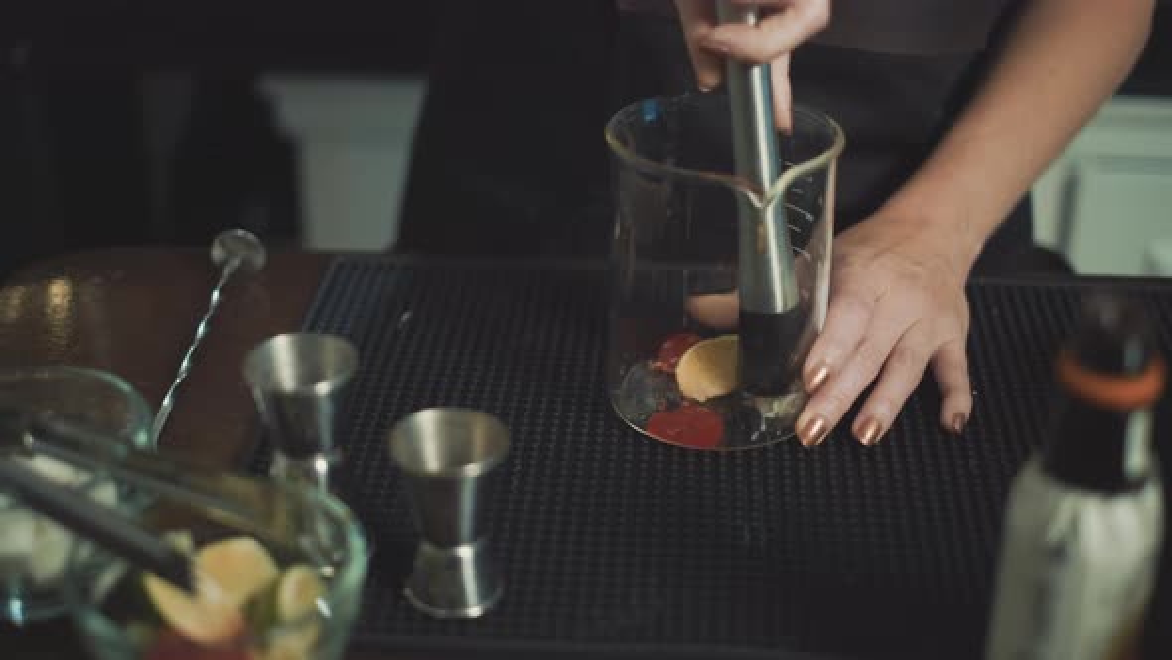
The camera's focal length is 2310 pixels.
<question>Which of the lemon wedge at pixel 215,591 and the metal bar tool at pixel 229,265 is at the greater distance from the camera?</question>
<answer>The metal bar tool</answer>
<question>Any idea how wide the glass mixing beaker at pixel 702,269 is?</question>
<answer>About 9.0 cm</answer>
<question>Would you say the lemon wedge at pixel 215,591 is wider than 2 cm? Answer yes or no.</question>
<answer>Yes</answer>
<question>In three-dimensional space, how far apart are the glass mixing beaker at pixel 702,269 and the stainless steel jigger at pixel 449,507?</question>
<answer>About 18.8 cm</answer>
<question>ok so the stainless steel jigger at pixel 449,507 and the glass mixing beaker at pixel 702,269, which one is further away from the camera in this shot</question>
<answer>The glass mixing beaker</answer>
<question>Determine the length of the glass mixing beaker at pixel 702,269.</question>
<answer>About 14.7 cm</answer>
